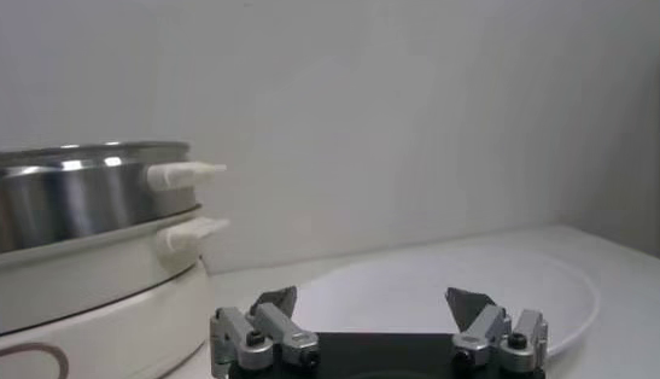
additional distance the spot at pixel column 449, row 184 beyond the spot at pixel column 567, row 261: 20 centimetres.
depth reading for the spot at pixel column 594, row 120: 67 centimetres.
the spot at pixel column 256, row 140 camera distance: 72 centimetres.
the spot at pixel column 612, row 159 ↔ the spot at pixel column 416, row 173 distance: 35 centimetres.
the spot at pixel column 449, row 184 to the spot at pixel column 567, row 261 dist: 24 centimetres.
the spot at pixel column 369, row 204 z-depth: 71 centimetres.
